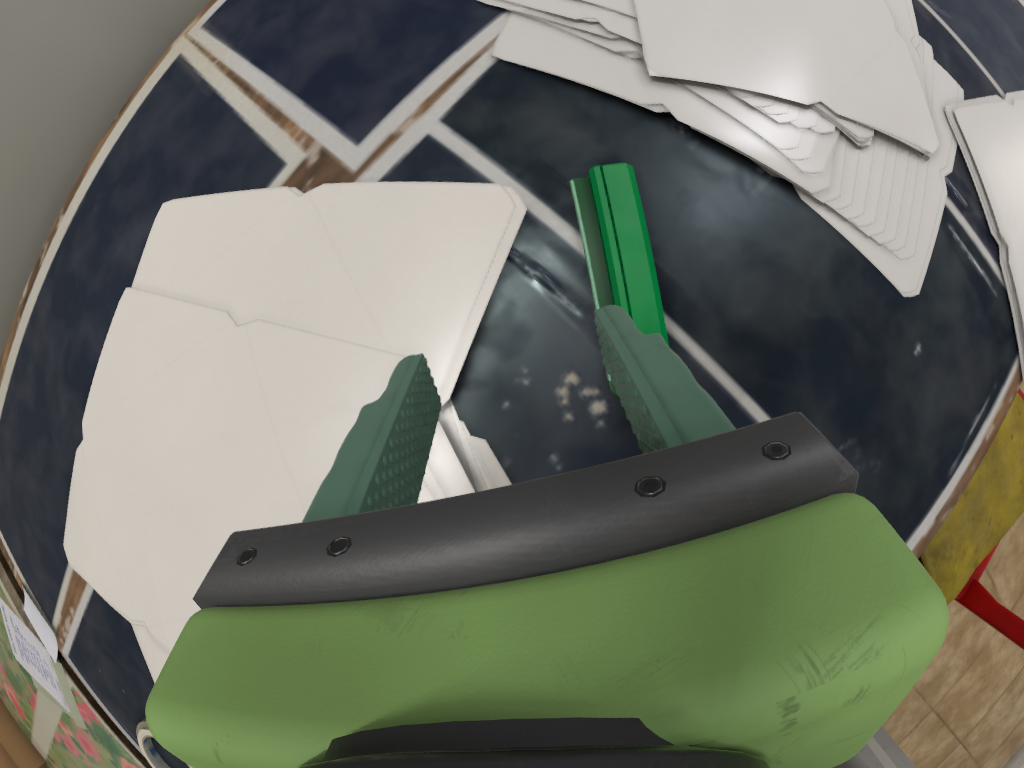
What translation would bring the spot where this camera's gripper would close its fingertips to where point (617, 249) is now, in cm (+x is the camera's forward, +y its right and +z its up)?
(5.3, 5.4, 6.0)

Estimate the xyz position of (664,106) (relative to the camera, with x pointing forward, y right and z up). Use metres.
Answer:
(0.239, 0.089, 0.163)

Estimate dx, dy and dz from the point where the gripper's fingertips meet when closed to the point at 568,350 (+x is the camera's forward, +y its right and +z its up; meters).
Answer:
(0.070, 0.029, 0.008)

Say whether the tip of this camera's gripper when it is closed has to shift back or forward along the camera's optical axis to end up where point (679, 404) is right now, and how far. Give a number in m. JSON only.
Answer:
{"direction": "back", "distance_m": 0.083}

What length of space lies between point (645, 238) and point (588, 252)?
0.104ft

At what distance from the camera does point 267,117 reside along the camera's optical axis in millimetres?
274

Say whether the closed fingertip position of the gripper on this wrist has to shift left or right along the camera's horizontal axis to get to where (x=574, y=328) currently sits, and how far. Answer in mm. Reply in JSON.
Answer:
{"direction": "right", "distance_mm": 32}

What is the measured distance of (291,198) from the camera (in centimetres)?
27.0

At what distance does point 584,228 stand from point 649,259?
40 mm

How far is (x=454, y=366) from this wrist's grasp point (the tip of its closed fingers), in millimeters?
74

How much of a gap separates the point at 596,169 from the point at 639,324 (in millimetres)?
87

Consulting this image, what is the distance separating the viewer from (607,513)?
0.065m

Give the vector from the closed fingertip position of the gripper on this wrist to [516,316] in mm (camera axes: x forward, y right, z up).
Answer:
(73, 1, 27)

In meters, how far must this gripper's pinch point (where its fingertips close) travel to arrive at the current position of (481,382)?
0.078

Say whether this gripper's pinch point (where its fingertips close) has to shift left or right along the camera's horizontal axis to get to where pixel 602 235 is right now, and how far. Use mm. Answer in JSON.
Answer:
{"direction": "right", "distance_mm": 47}

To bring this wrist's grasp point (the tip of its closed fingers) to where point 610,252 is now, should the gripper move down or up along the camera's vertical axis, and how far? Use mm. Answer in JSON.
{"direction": "up", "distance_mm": 58}

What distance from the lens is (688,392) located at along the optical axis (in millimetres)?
107

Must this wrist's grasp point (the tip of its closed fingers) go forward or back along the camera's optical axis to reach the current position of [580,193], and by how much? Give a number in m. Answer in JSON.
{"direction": "forward", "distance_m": 0.064}

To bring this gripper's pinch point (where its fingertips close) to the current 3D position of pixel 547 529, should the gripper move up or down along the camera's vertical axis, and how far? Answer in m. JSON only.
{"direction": "down", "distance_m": 0.030}

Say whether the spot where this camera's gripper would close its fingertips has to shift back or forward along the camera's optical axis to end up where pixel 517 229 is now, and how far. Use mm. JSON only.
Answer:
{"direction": "forward", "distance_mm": 69}
